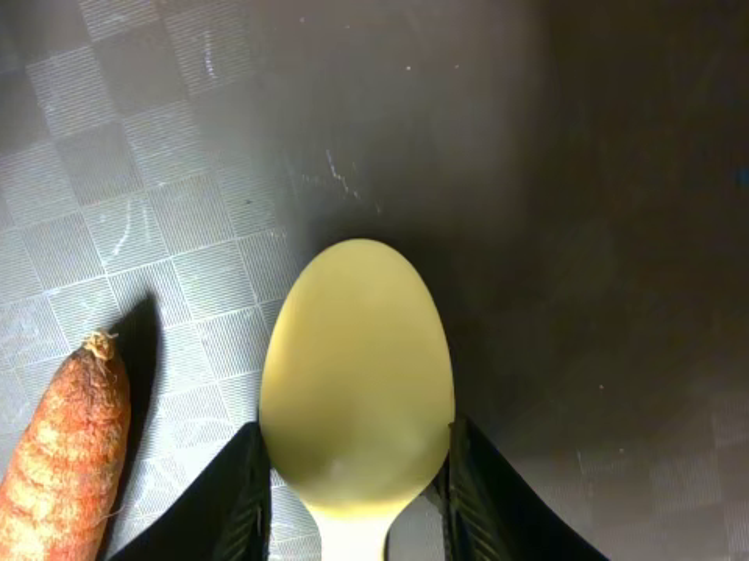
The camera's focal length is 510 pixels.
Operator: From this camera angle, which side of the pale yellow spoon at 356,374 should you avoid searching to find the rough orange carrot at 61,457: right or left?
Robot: Right.
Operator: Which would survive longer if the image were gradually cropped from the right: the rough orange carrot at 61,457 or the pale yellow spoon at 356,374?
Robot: The rough orange carrot.
